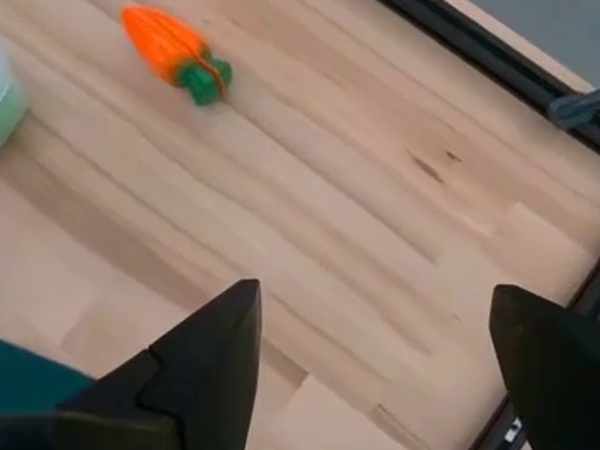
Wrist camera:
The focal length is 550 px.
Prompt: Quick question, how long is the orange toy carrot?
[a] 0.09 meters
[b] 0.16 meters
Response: a

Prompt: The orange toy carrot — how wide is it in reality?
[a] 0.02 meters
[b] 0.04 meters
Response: b

